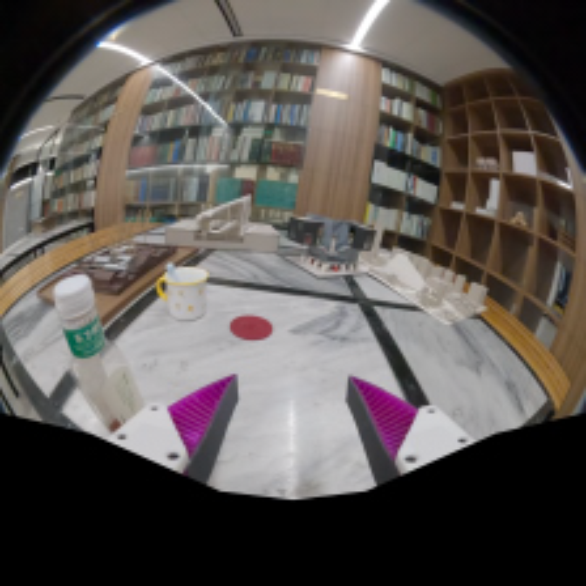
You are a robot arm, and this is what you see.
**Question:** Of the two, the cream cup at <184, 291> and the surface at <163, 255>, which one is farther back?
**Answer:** The surface at <163, 255>.

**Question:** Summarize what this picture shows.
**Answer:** A gripper with two magenta-lined fingers faces a marble table holding a bottle, a mug, a red disc and several architectural-looking models, with tall shelves of books behind it.

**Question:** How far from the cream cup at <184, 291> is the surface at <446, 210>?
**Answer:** 294.2 centimeters.

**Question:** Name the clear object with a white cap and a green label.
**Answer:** A plastic bottle

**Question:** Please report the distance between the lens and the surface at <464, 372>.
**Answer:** 39.0 centimeters.

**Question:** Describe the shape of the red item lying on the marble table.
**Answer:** It is flat and round, like a disc.

